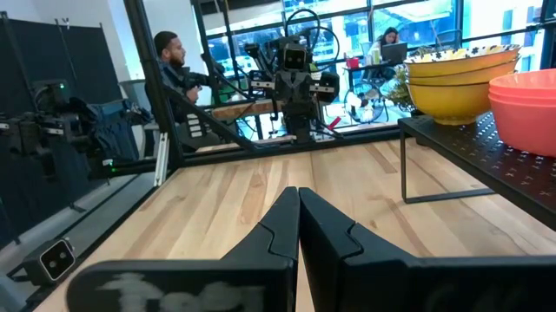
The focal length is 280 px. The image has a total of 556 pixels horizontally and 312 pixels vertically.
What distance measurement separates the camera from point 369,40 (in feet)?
14.065

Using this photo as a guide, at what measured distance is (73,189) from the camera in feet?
9.026

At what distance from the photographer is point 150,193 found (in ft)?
2.153

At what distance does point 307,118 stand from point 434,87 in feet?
1.459

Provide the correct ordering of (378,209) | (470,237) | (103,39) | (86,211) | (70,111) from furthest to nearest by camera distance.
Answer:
(103,39), (86,211), (70,111), (378,209), (470,237)

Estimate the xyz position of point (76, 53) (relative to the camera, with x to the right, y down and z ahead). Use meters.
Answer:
(-2.028, -1.031, 2.830)

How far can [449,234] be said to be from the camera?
0.362 metres

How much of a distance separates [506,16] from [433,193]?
5.185 m

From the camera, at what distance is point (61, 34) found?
270.4cm

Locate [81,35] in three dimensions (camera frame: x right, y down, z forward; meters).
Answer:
(-2.031, -1.241, 2.910)

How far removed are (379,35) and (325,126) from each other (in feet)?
13.691

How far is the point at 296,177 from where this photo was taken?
610 mm

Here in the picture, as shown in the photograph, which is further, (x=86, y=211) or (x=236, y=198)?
(x=86, y=211)

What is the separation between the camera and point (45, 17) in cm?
303.1

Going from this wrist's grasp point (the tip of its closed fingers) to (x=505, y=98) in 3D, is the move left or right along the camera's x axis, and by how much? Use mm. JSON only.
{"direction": "right", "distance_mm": 188}

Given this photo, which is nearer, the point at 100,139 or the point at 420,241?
the point at 420,241

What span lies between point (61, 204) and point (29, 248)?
0.524 meters

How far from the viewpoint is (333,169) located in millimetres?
620

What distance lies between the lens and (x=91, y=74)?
2.979 meters

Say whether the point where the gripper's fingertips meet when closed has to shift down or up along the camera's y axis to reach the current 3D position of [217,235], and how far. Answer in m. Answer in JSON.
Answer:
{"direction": "down", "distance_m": 0.108}

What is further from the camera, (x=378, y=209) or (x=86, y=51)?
(x=86, y=51)

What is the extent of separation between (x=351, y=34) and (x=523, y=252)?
4.541 metres

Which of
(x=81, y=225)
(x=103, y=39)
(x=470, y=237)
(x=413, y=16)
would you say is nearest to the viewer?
(x=470, y=237)

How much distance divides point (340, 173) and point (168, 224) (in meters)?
0.350

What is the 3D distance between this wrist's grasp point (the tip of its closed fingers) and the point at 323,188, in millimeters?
442

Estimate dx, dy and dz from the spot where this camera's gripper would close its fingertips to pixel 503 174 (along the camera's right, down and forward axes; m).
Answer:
(0.166, -0.003, 0.108)

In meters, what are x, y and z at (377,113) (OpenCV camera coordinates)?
(1.353, -0.562, 3.779)
